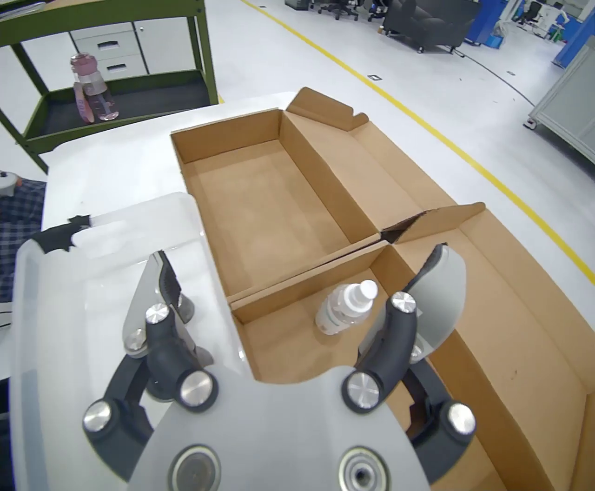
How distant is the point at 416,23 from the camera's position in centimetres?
244.3

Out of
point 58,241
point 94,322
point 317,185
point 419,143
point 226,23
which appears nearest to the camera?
point 58,241

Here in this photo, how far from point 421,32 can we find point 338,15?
4.245 ft

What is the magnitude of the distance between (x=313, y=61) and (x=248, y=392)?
9.085ft

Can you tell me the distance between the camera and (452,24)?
2456 millimetres

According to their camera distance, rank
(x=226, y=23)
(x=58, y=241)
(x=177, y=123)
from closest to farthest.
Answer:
(x=58, y=241)
(x=177, y=123)
(x=226, y=23)

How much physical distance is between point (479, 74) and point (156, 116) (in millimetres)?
3791

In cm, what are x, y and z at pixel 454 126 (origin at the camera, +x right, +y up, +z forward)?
(136.0, 91.6, 174.0)

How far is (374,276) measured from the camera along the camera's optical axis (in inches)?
13.06

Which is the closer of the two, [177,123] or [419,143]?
[177,123]

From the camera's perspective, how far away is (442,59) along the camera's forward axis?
8.716 ft

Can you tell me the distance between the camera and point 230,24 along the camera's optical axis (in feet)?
8.301

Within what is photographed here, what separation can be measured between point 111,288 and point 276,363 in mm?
251

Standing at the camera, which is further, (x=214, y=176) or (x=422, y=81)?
(x=422, y=81)

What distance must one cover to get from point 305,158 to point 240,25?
329.6 cm

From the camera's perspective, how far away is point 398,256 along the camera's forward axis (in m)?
0.279

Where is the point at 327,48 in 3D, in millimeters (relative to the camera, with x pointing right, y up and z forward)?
(414, 2115, 2371)

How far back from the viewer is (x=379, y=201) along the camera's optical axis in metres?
0.352

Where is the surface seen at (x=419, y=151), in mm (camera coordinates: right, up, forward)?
(889, 593, 1486)

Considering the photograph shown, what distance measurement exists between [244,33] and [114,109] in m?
2.432

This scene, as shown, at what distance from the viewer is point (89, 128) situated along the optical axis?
68.3 cm

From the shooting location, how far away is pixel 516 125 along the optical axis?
1.934 m

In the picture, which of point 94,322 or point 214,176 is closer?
point 94,322
